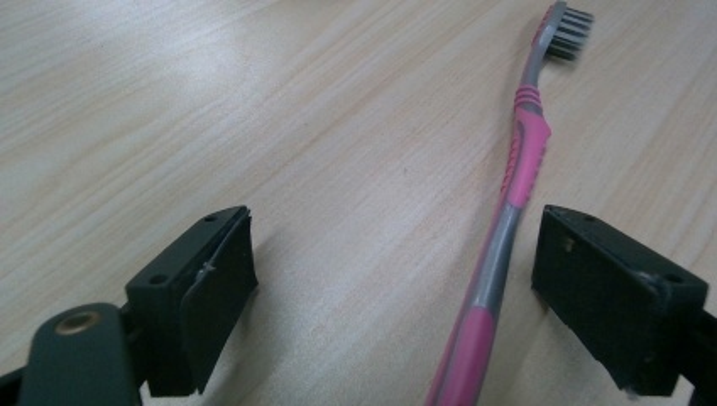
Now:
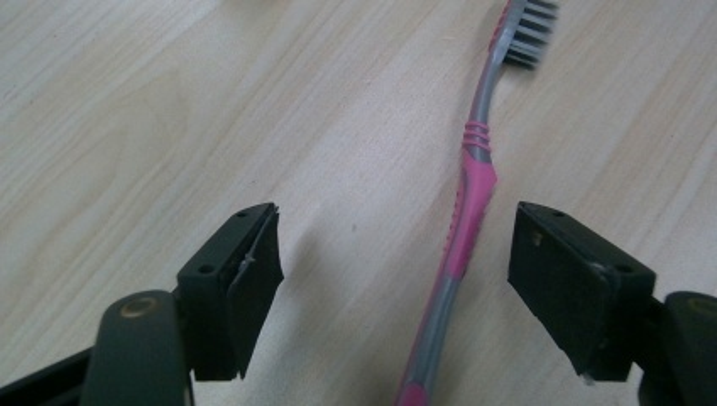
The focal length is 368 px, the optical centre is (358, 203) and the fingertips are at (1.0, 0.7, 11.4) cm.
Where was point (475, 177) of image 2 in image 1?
[532, 127]
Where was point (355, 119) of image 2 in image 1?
[410, 85]
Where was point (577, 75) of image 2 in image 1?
[614, 71]
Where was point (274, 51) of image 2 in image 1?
[337, 31]
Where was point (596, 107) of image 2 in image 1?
[635, 96]
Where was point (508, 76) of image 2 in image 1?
[549, 67]
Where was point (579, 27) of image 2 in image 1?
[609, 40]
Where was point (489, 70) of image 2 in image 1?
[537, 49]
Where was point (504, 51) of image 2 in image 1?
[550, 38]
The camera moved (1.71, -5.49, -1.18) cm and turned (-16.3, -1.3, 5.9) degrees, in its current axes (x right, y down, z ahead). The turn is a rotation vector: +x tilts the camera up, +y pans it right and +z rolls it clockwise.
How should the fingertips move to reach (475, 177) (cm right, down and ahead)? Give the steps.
Same point in image 1: (532, 127)
Lens distortion: small
Corrected for the turn = (532, 127) rotated by (16.3, 1.3, -5.9) degrees = (548, -15)
Parallax in y = -15 - 177 = -192 px
Pixels from centre = -15 - 203 = -218 px
Depth = (focal length · move down - pixels from centre · move ahead) / parallax = (368 · (-5.49) - (-218) · (-1.18)) / (-192) = (-2020.32 - 257.24) / (-192) = -2277.56 / (-192) = 11.9 cm
Right of the camera = (x - centre x) · depth / focal length = (475 - 358) · 11.9 / 368 = 3.8 cm
Down from the camera = (y - centre y) · depth / focal length = (177 - 203) · 11.9 / 368 = -0.8 cm
From the fingertips = (right, down, depth) - fingertips = (3.8, -0.8, 11.9) - (1.0, 0.7, 11.4) = (2.8, -1.5, 0.5) cm
Between the fingers? maybe
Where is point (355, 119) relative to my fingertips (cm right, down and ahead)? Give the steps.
Same point in image 1: (410, 85)
Lens distortion: small
Corrected for the turn = (410, 85) rotated by (16.3, 1.3, -5.9) degrees = (407, -53)
Parallax in y = -53 - 119 = -172 px
Pixels from centre = -53 - 203 = -256 px
Depth = (focal length · move down - pixels from centre · move ahead) / parallax = (368 · (-5.49) - (-256) · (-1.18)) / (-172) = (-2020.32 - 302.08) / (-172) = -2322.4 / (-172) = 13.5 cm
Right of the camera = (x - centre x) · depth / focal length = (355 - 358) · 13.5 / 368 = -0.1 cm
Down from the camera = (y - centre y) · depth / focal length = (119 - 203) · 13.5 / 368 = -3.1 cm
From the fingertips = (right, down, depth) - fingertips = (-0.1, -3.1, 13.5) - (1.0, 0.7, 11.4) = (-1.1, -3.8, 2.1) cm
Between the fingers? no
